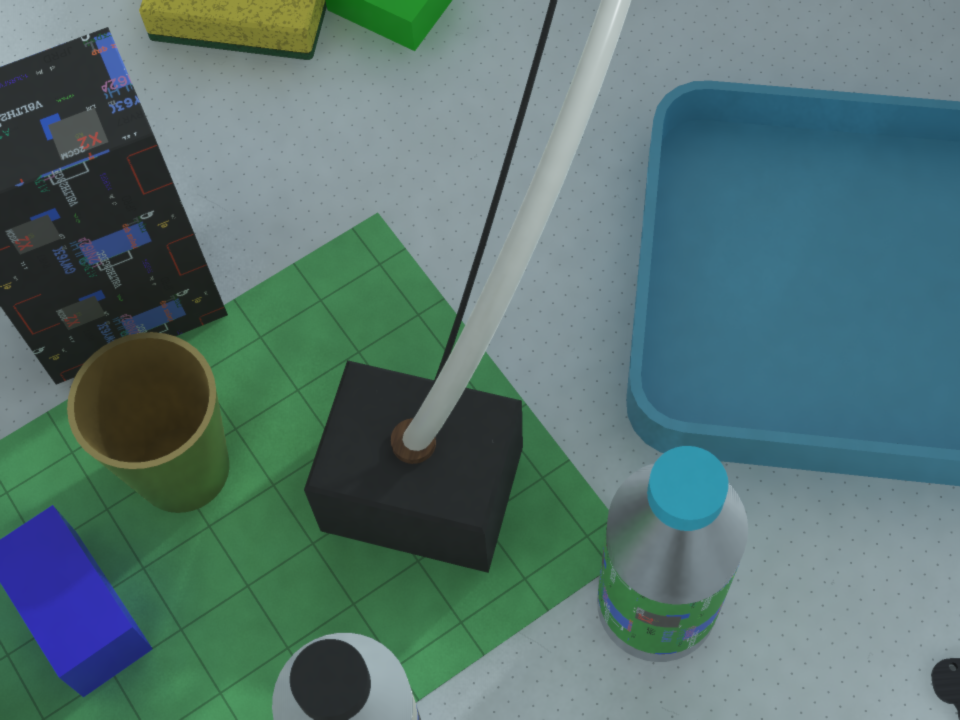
What's the depth of the cup @ column 152, row 419 in this frame? Measure in cm. Leave out the unit. Answer: 74.4
Tell me whether the block @ column 68, row 603 is closer to the camera than the spot at pixel column 335, row 118. True or false? Answer: True
what is distance of the spot at pixel column 698, row 619 to the camera
Measure in cm. Leave out the unit. Answer: 64.5
So is the spot at pixel column 689, row 350 further from the camera than 100cm, would you say? True or false? Answer: False
quick q: the bottle @ column 343, row 682 under 30cm from the cam? True or false? Answer: False
